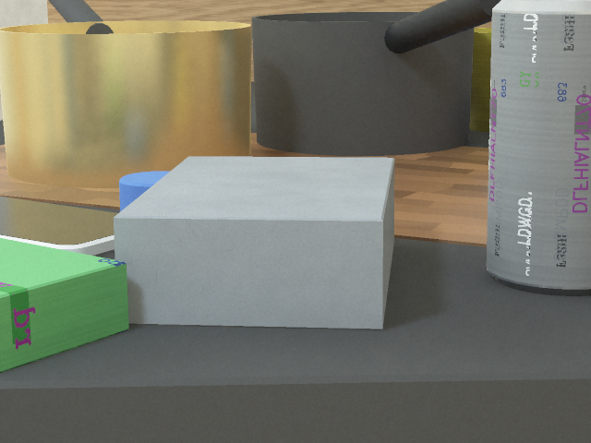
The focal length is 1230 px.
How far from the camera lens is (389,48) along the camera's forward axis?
0.863 meters

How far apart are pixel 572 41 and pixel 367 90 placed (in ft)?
1.260

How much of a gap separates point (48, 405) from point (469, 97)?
1.892ft

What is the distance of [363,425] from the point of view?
0.423 meters

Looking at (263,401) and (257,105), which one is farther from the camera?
(257,105)

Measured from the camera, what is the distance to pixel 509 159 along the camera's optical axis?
51.6 centimetres

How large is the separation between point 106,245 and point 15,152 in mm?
225

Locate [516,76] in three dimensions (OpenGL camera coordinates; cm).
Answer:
(9.1, 6.0, -50.7)

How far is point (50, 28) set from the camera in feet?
2.892

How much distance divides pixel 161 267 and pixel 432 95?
0.450 metres

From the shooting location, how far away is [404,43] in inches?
32.84

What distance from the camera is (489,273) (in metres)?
0.556

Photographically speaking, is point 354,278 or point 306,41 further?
point 306,41

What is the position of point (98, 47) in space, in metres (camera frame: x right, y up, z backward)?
(-0.119, 0.105, -0.747)

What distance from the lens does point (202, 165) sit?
588 mm

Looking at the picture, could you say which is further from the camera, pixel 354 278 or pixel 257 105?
pixel 257 105

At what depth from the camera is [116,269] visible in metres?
0.466
